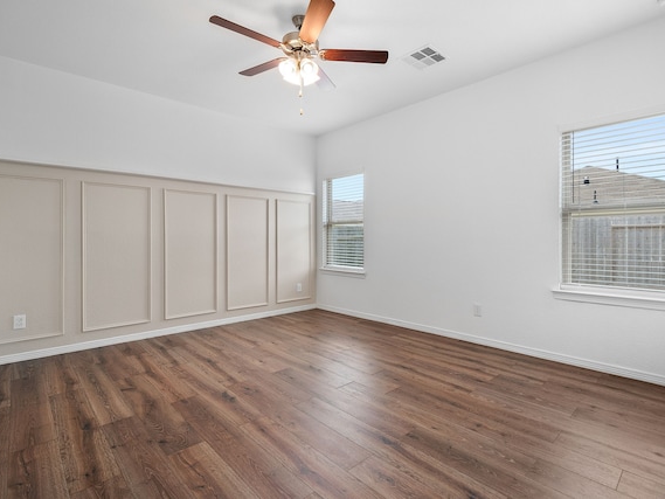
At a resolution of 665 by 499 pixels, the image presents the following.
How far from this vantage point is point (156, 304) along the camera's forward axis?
4.11m

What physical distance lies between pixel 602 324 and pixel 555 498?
197cm

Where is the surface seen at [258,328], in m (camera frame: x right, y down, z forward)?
(-0.95, 1.03, 4.41)

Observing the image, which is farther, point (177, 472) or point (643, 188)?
point (643, 188)

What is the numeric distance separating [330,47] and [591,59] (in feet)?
7.43

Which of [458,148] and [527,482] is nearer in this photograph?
[527,482]

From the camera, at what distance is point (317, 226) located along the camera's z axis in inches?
226

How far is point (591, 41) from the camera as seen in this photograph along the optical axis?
9.47ft

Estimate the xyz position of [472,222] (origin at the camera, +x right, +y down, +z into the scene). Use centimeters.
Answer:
(155, -30, 373)

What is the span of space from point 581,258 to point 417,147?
2.16 metres

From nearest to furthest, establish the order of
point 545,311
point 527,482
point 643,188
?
point 527,482
point 643,188
point 545,311

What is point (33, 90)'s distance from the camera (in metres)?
3.38

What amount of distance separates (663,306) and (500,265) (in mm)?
1255

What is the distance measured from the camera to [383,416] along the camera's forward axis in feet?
7.27

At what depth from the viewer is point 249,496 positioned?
1.54m

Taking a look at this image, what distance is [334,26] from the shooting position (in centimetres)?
269

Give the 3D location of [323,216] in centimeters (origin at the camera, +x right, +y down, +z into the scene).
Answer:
(-15, -54, 564)

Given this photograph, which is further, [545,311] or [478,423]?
[545,311]

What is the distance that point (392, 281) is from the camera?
14.9 feet

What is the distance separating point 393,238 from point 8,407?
3.93 metres

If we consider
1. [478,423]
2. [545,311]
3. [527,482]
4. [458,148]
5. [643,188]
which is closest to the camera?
[527,482]

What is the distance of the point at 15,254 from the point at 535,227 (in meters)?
4.98

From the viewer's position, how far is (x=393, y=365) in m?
3.11
